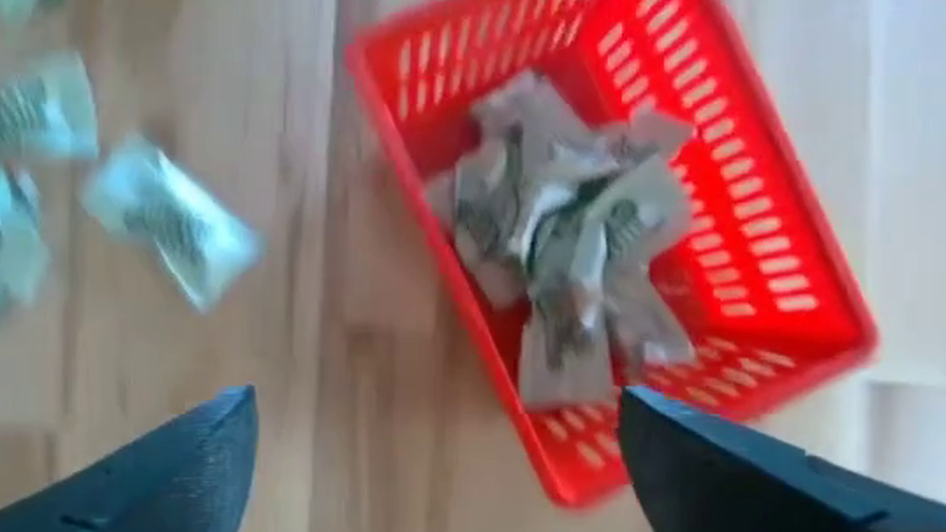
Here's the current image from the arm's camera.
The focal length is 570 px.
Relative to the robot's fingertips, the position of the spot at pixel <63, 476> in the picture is lower.
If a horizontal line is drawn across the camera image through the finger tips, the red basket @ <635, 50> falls above it.
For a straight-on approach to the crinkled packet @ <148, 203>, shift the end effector 99 millimetres to the left and 20 millimetres up.
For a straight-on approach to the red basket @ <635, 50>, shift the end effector 76 millimetres to the right and 72 millimetres up.
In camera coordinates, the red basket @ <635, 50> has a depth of 200 millimetres.
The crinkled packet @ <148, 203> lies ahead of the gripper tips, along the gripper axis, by 112 millimetres.
